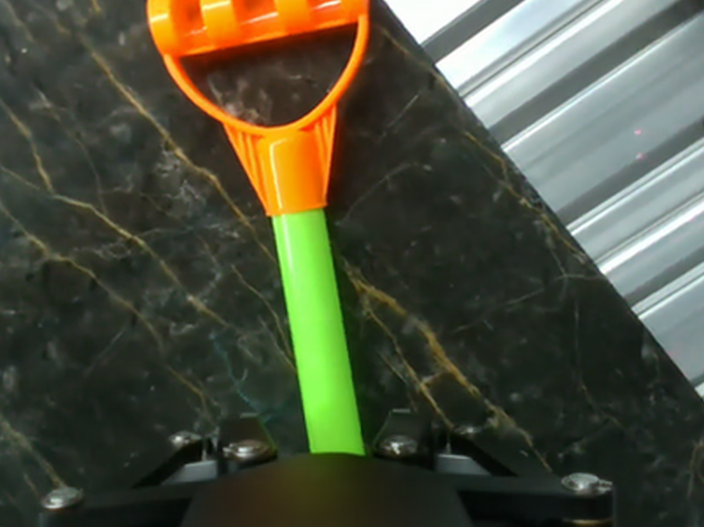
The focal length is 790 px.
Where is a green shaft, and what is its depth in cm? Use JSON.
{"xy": [300, 226], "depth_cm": 28.1}
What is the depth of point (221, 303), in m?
0.308
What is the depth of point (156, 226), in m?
0.307
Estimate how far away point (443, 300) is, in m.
0.300
